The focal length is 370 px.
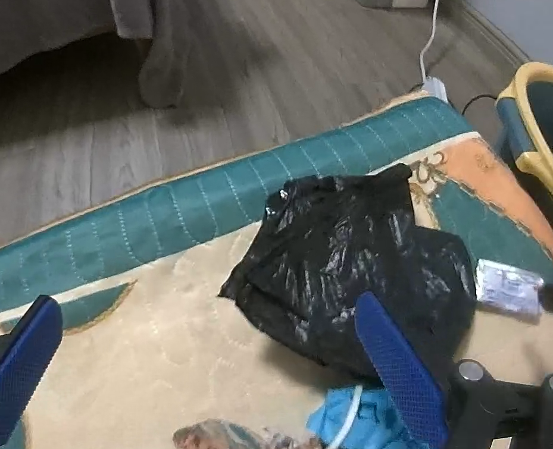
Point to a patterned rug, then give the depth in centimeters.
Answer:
(121, 217), 22.0 centimeters

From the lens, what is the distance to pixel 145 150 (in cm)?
56.0

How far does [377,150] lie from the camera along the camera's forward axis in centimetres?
25.6

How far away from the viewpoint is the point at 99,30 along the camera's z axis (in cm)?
48.0

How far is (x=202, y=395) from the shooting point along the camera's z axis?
0.607ft

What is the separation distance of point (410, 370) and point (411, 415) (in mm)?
12

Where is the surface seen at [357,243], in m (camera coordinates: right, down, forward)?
(0.045, 0.011, 0.198)

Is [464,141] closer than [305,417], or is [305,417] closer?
[305,417]

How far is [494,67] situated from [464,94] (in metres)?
0.213

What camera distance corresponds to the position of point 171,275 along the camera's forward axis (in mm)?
212

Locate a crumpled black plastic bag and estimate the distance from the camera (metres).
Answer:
(353, 270), 0.190 metres

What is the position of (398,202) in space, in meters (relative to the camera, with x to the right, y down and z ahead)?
(0.075, -0.012, 0.214)

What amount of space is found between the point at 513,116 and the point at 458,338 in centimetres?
20.2

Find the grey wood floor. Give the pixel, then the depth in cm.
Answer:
[31, 157], 53.9 cm

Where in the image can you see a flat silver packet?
(508, 283)

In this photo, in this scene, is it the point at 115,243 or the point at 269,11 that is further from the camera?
the point at 269,11

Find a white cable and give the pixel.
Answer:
[436,9]

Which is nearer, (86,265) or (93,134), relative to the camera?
(86,265)

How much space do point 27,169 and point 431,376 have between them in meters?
0.662

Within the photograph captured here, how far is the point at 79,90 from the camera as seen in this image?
0.630 meters

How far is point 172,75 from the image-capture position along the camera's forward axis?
599mm

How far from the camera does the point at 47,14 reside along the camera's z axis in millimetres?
422
